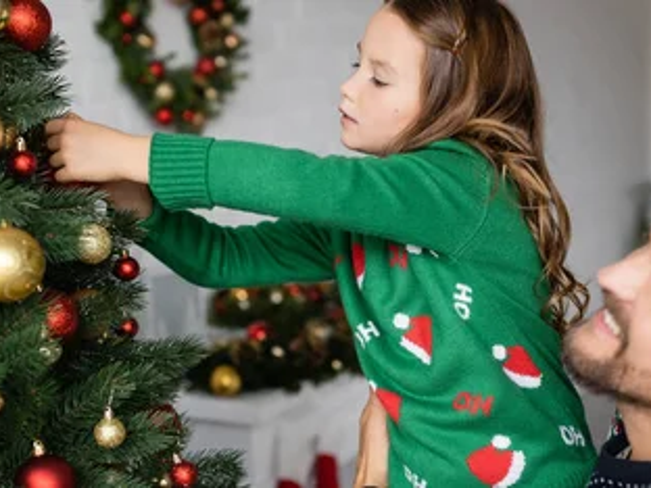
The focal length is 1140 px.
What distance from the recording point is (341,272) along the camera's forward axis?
1405 millimetres

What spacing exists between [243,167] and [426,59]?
32 centimetres

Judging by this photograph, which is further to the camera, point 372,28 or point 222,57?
point 222,57

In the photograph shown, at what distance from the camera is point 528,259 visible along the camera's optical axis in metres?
1.34

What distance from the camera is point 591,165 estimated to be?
495 centimetres

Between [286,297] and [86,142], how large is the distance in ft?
5.72

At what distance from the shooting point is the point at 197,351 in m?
1.14

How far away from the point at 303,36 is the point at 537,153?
1.84 meters

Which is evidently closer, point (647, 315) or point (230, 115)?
point (647, 315)

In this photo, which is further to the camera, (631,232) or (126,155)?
(631,232)

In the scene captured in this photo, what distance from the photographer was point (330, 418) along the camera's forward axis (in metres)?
2.83

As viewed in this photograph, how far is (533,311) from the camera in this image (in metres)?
1.35

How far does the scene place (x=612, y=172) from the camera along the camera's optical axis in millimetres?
5253

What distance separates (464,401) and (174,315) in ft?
4.95

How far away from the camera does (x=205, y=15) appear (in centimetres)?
272

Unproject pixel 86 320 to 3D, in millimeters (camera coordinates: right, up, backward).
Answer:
(-214, -68, -1021)

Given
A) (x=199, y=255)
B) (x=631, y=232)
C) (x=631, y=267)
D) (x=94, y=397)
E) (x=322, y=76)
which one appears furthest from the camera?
(x=631, y=232)

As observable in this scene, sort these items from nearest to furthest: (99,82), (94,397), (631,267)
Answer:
(94,397)
(631,267)
(99,82)

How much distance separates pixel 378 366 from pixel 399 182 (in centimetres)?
28

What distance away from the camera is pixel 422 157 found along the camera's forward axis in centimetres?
122

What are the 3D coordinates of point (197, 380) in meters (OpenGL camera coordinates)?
(-0.29, -0.31, -2.60)

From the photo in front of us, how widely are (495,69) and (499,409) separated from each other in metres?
0.40

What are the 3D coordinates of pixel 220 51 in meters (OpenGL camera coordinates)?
(-0.25, 0.47, -2.76)
